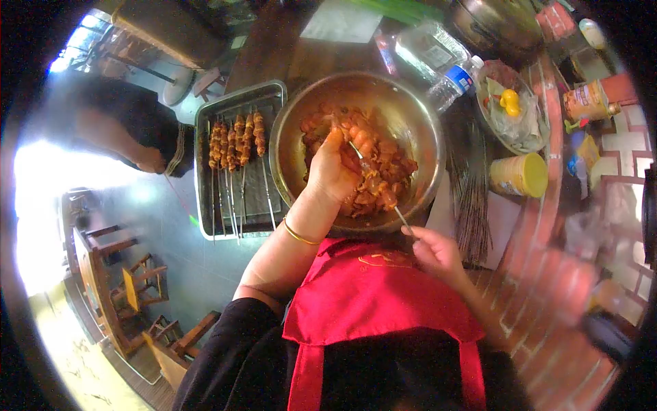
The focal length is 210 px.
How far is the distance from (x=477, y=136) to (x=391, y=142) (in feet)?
0.831

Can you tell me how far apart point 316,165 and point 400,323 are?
243 mm

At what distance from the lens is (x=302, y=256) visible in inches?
12.10

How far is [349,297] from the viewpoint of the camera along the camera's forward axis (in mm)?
218

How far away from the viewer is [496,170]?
41.6cm

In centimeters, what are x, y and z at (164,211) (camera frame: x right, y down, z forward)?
(-148.2, -3.6, 133.1)

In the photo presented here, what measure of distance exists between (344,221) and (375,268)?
8.45 inches

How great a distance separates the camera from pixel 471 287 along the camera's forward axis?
0.280 meters

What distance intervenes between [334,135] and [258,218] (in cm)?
33.4

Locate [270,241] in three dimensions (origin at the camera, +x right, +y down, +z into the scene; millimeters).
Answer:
(-108, 39, 317)

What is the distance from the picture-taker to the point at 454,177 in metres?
0.471

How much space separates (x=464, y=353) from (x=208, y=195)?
632 millimetres

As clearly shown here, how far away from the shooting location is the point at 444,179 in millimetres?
472

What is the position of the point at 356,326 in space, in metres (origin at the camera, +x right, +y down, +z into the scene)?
(0.017, 0.103, 0.178)

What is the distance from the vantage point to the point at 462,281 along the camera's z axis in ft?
0.920

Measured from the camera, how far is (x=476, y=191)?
46.9 cm

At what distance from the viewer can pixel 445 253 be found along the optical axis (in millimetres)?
285
